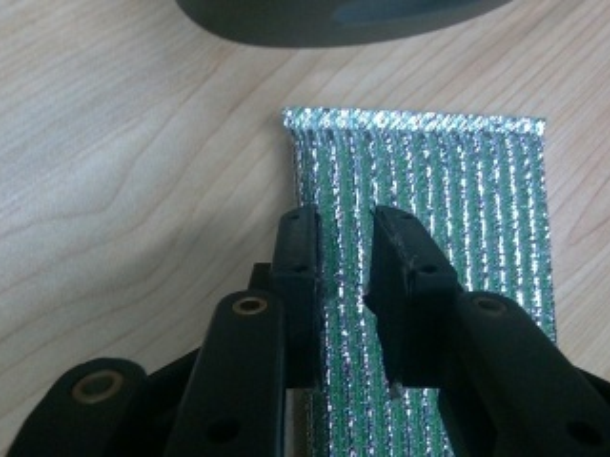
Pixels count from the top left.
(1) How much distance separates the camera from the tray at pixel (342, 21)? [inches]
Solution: Maybe 5.1 inches.
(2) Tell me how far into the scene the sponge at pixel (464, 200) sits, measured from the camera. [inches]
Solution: 5.6 inches, roughly.
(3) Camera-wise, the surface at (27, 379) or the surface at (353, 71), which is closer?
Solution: The surface at (27, 379) is closer.
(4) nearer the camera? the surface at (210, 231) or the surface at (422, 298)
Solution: The surface at (422, 298) is in front.
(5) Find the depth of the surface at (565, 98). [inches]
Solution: I'd say 6.5 inches.
